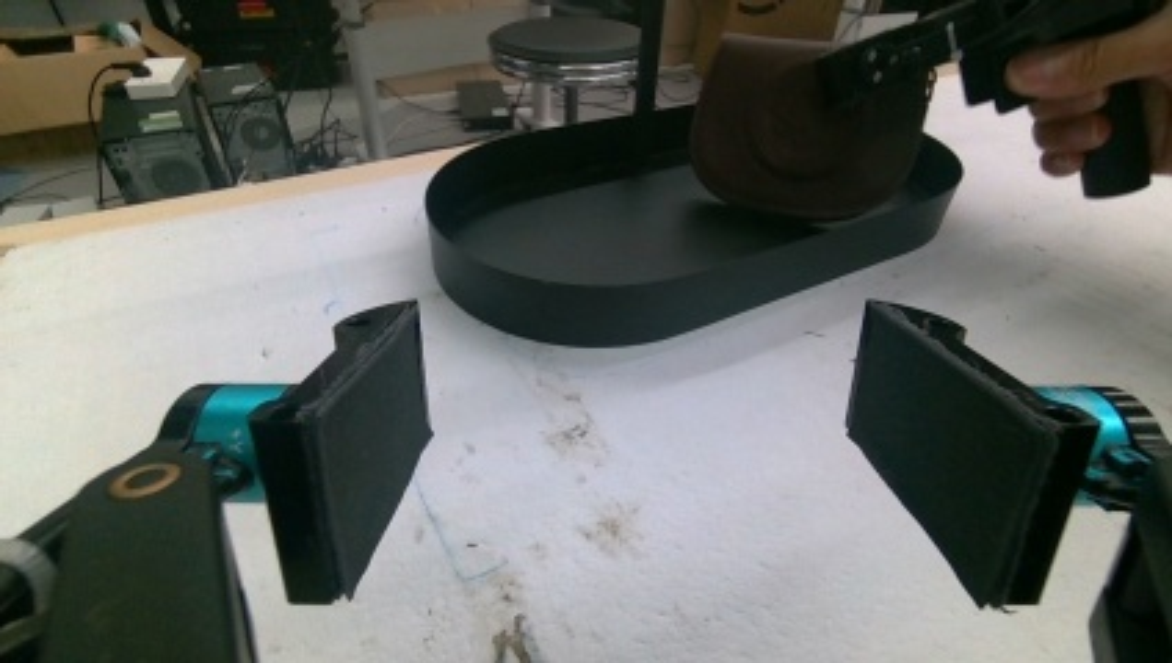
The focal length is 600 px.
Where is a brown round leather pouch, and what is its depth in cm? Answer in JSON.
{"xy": [802, 158], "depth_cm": 29.2}
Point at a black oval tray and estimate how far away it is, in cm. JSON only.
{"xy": [595, 255], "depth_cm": 29.2}
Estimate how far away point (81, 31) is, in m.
1.94
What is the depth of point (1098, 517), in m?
0.18
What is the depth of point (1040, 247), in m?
0.31
